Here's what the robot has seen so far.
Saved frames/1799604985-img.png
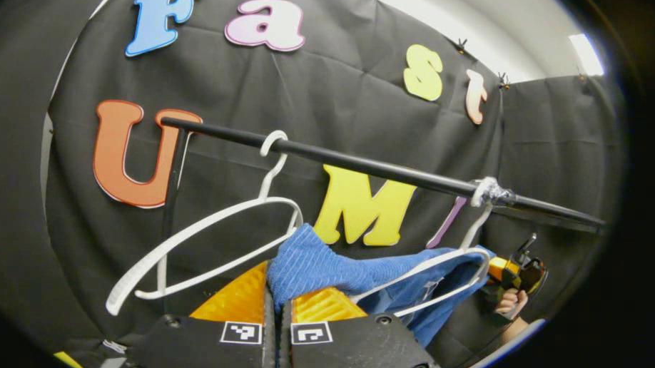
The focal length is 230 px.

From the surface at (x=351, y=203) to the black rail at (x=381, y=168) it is 39.3 centimetres.
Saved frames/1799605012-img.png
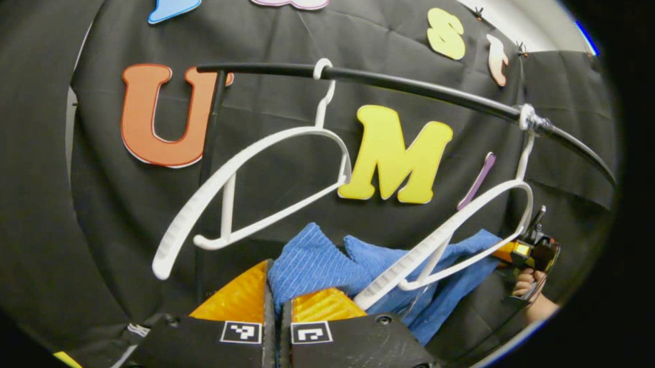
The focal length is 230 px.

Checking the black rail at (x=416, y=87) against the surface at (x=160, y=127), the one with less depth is the black rail at (x=416, y=87).
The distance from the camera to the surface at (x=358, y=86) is 50.0 centimetres.
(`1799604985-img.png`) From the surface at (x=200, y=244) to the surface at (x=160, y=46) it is 58.9 centimetres.
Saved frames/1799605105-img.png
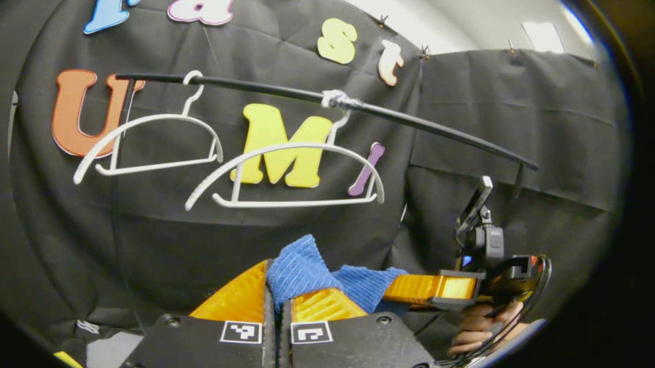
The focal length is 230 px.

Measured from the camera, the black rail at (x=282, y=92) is 29.3 centimetres away.
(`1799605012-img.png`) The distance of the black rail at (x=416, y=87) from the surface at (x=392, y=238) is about 61.9 centimetres.
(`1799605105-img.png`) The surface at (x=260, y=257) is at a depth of 83.2 centimetres.
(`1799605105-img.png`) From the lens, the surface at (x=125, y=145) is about 42.8 centimetres away.
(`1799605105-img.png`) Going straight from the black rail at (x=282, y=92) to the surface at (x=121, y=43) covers 56.6 centimetres.
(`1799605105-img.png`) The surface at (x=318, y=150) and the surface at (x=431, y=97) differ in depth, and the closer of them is the surface at (x=318, y=150).
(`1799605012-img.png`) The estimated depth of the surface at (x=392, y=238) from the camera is 71.6 centimetres.
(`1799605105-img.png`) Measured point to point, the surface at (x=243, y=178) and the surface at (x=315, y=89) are 41.6 centimetres apart.
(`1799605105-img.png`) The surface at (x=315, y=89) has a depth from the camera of 71.3 centimetres.
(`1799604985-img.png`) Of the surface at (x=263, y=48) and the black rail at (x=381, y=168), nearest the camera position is the black rail at (x=381, y=168).
